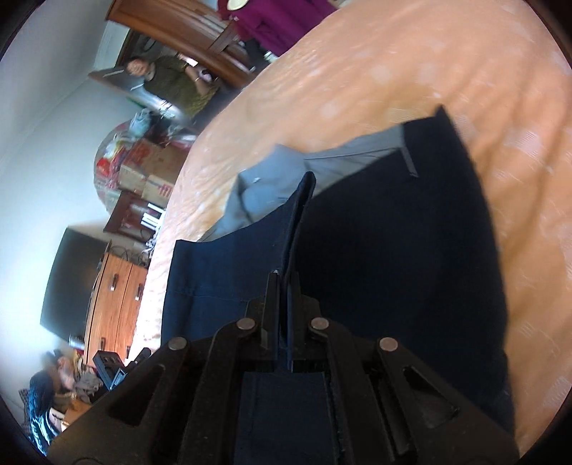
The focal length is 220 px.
Query: Which object, the orange sheet seen at (358, 72) or the dresser seen at (114, 297), has more distance to the camera?
Result: the dresser
Query: How far off is the spot at (174, 66) from whoever took this picture in cm?
Result: 141.4 centimetres
Query: Let me know the depth of the spot at (180, 200). [cm]
Result: 86.0 centimetres
Query: Need depth of the spot at (359, 305) from the camera. [cm]
Result: 16.6 centimetres
Query: the spot at (218, 44) or the spot at (338, 139) nearer to camera
Result: the spot at (338, 139)
Query: How far apart, point to point, are the spot at (218, 44) and the orange sheet seen at (358, 72) in cm?
Result: 172.3 centimetres
Query: Determine the distance from the dresser seen at (114, 297) to the spot at (423, 277). [cm]
Result: 161.6 centimetres
Query: So how far is the spot at (438, 282) from the spot at (359, 305) in cm?
Result: 6.7 centimetres
